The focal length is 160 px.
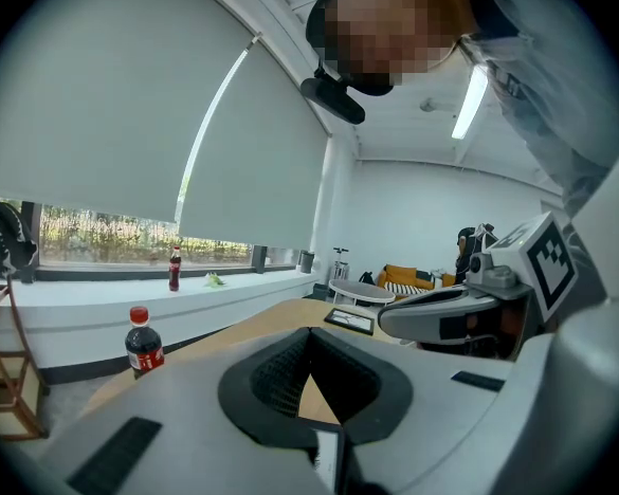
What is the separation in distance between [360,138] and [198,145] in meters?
2.964

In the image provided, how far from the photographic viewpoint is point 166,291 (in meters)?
0.678

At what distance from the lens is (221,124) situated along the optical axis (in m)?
0.885

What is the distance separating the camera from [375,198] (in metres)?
3.095

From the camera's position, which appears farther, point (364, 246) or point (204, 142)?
point (364, 246)

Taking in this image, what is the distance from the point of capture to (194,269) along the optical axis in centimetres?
103.5

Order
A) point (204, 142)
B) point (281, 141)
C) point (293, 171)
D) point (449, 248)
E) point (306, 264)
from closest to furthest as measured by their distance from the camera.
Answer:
point (204, 142)
point (281, 141)
point (293, 171)
point (306, 264)
point (449, 248)

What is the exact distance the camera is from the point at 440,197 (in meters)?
2.575

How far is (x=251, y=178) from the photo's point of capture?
1.238 meters

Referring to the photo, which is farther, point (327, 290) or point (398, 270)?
point (398, 270)

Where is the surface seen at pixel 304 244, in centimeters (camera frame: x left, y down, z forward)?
(7.4, -3.8, 222.8)

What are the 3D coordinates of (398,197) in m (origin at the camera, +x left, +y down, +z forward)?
(-1.784, -1.016, 2.914)

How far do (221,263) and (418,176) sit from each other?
12.170 ft

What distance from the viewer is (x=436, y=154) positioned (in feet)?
8.065

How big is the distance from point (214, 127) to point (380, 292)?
191.4 cm

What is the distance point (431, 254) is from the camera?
8.545 feet

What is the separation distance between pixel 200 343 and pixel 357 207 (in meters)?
3.350

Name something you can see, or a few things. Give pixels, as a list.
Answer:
- cola bottle (144, 343)
